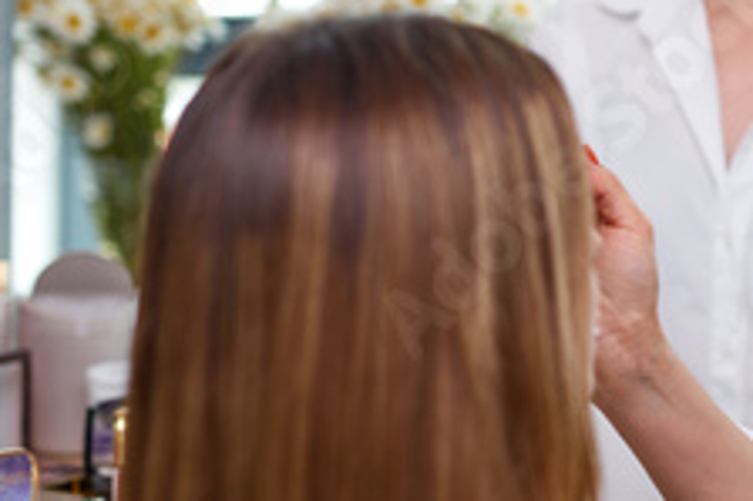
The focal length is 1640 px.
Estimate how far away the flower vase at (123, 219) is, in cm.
225.4
